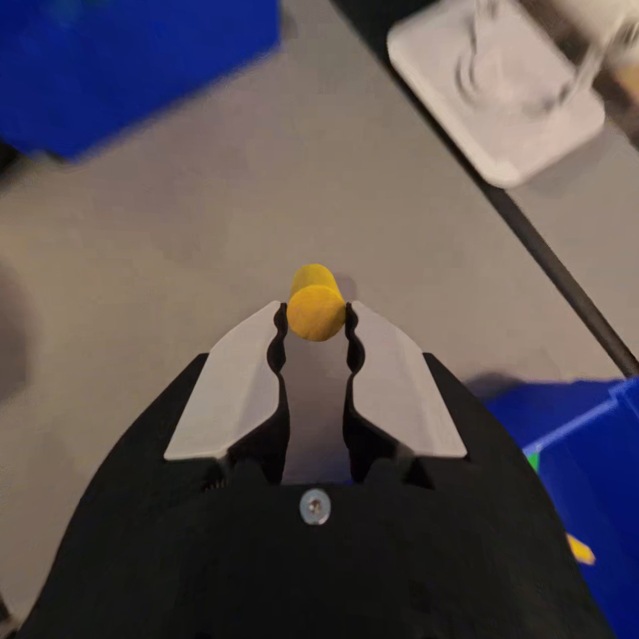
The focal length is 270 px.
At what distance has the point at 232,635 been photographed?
1.45 inches

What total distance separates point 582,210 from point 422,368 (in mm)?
345

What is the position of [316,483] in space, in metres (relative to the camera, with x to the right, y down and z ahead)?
(-0.003, 0.150, 0.245)

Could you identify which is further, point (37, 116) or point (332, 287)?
point (37, 116)

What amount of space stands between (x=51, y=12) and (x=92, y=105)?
0.630 feet

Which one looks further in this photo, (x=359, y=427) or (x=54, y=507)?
(x=54, y=507)

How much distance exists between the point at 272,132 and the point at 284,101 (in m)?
0.041

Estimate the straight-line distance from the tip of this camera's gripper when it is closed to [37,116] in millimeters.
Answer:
304

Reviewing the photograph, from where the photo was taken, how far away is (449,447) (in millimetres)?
65

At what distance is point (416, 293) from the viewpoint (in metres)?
0.270

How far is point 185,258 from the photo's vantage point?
0.886 ft

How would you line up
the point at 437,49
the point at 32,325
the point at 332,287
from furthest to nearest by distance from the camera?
the point at 437,49 → the point at 32,325 → the point at 332,287

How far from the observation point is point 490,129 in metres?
0.294

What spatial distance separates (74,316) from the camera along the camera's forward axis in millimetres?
259

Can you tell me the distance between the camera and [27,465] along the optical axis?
240mm

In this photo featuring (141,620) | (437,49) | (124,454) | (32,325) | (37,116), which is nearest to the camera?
(141,620)

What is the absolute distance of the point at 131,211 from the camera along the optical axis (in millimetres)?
276

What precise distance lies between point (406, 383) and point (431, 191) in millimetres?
273

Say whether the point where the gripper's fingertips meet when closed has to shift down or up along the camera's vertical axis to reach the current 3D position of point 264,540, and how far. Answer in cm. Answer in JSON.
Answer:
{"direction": "down", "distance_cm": 4.4}

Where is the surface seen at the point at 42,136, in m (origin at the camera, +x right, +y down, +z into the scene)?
(-0.254, -0.167, 0.245)

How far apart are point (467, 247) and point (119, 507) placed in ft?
1.041

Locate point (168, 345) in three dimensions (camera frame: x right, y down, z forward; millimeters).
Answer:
(-145, 25, 257)

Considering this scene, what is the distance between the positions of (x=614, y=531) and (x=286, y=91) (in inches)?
21.46

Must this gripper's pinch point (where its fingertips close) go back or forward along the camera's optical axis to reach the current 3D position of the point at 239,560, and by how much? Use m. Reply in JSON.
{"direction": "back", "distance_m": 0.102}

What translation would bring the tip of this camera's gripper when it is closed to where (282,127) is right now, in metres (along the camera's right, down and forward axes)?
(-0.040, -0.204, 0.149)

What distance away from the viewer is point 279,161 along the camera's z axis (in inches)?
11.34

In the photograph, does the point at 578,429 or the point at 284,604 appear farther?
the point at 578,429
